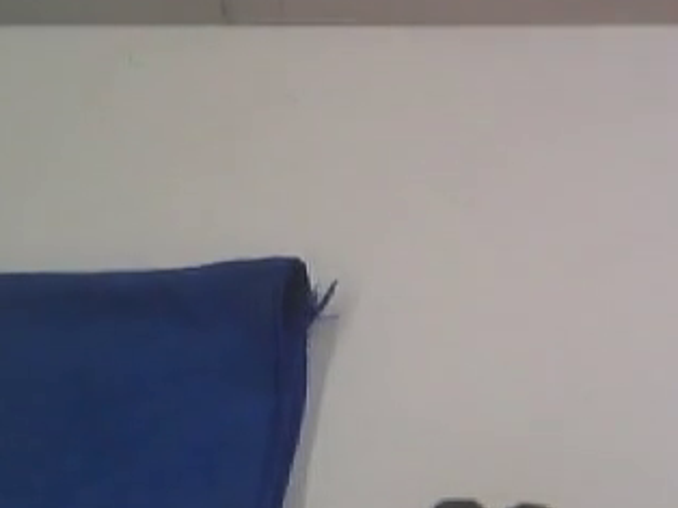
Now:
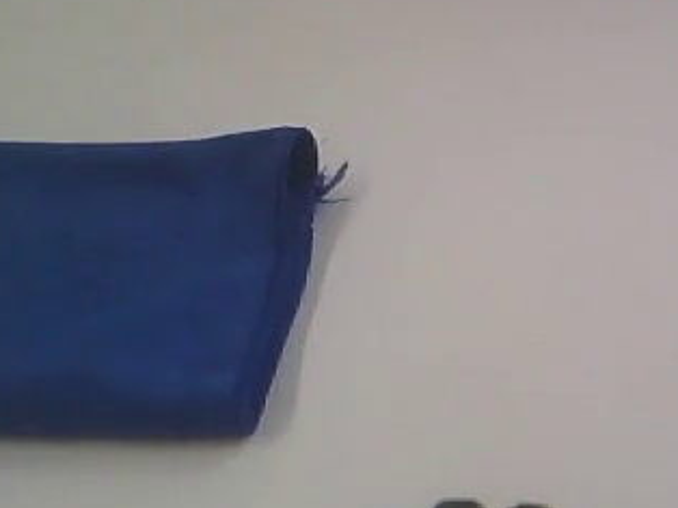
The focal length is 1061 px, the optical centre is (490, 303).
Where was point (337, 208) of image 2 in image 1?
[330, 324]
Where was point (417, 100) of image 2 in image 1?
[399, 191]
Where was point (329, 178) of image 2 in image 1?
[321, 296]
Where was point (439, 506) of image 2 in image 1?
on the gripper
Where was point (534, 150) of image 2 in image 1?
[511, 246]
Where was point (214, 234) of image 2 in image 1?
[217, 371]
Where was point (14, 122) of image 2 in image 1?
[16, 234]
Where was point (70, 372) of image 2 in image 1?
out of view
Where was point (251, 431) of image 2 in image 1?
out of view
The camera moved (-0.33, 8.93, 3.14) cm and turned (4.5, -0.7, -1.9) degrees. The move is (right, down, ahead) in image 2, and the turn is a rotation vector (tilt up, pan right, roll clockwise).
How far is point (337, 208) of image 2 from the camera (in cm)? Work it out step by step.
In image 1: (330, 324)
Lens distortion: small
With the camera's turn undone = (330, 324) rotated by (-4.5, 0.7, 1.9) degrees = (341, 402)
Disparity in y = 402 - 208 = 194 px
Pixels from centre = 402 - 303 = 99 px
Depth = (focal length * move down - pixels from centre * move ahead) / disparity = (1061 * 8.93 - 99 * 3.14) / 194 = (9474.73 - 310.86) / 194 = 9163.87 / 194 = 47.2 cm
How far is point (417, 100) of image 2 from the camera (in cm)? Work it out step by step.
In image 1: (399, 191)
Lens distortion: small
With the camera's turn undone = (399, 191) rotated by (-4.5, 0.7, 1.9) degrees = (415, 272)
Disparity in y = 272 - 100 = 172 px
Pixels from centre = 272 - 303 = -31 px
Depth = (focal length * move down - pixels from centre * move ahead) / disparity = (1061 * 8.93 - (-31) * 3.14) / 172 = (9474.73 - (-97.34)) / 172 = 9572.07 / 172 = 55.7 cm
